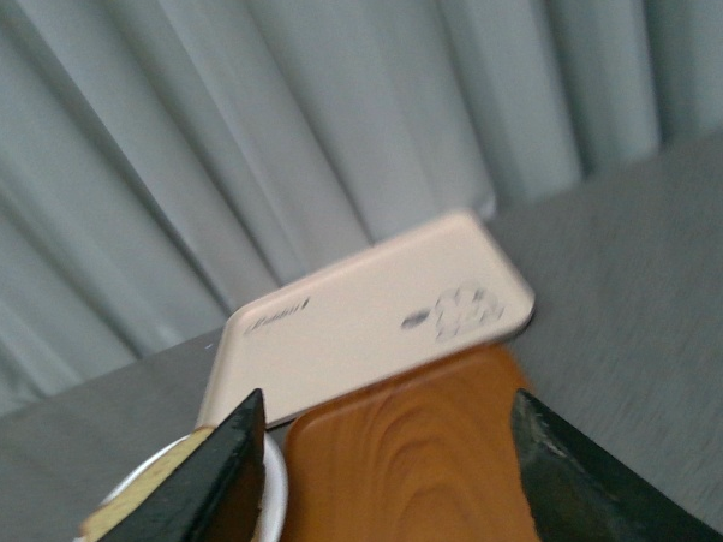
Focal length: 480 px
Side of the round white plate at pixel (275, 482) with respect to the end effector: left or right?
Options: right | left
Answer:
left
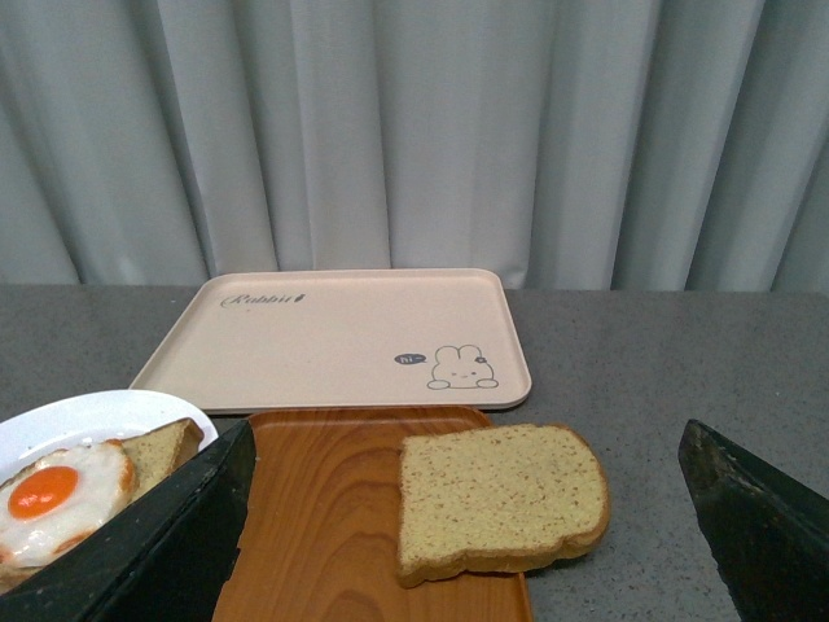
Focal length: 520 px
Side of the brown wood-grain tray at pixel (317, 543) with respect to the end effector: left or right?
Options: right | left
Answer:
left
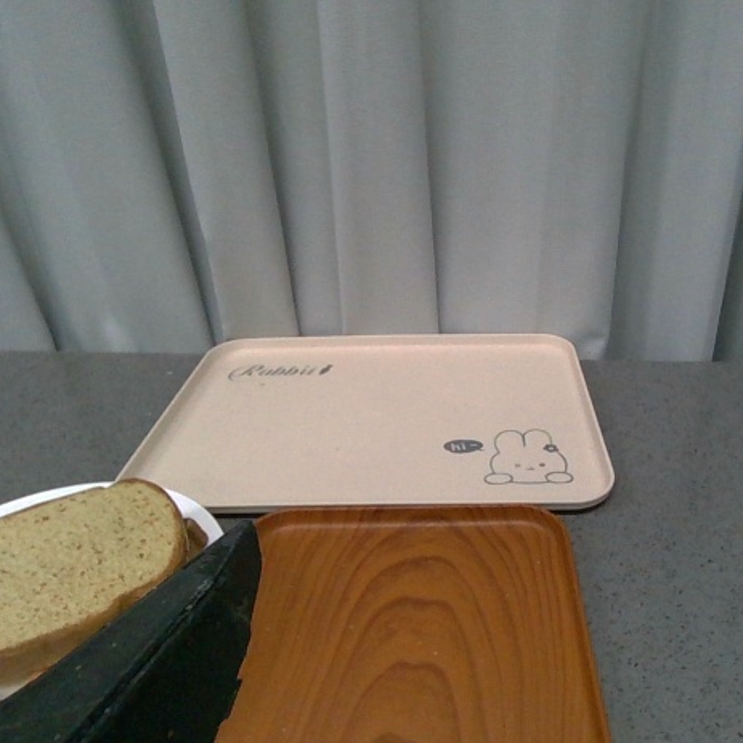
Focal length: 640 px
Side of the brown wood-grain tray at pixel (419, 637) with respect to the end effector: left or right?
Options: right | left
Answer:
left
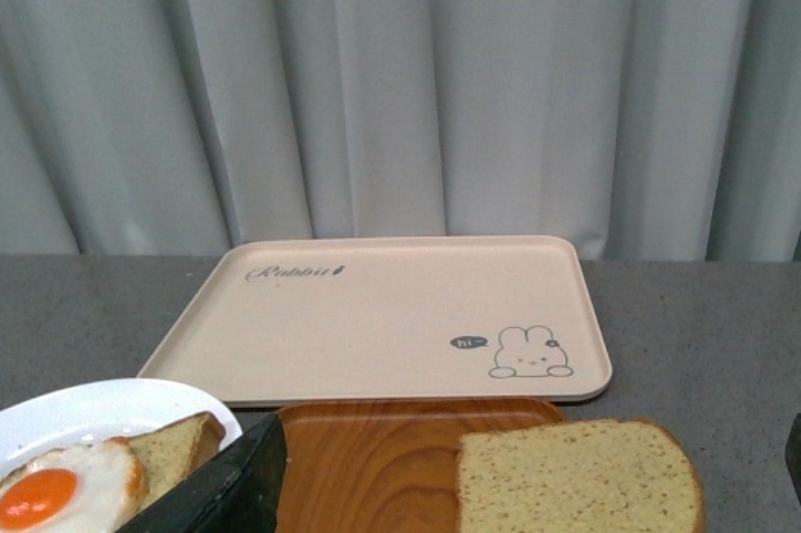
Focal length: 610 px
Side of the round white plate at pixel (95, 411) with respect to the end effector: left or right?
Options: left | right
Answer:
left
